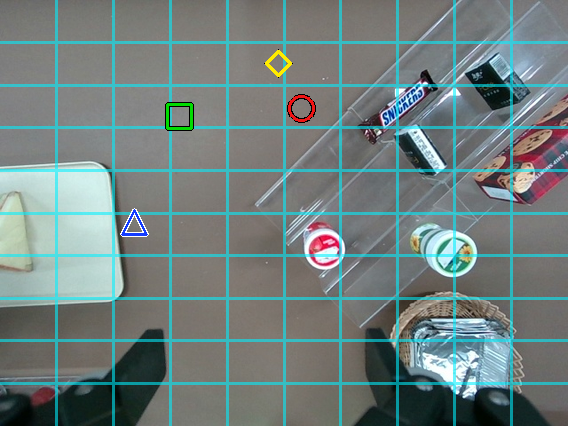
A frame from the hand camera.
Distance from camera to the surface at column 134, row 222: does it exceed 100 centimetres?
nope

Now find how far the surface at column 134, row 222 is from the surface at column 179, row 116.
about 20.4 centimetres

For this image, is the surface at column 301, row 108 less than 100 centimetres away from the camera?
yep

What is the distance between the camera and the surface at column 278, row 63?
about 58.7 centimetres

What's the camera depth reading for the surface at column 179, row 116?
about 60.1 centimetres

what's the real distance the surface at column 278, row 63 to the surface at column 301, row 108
about 8.1 centimetres

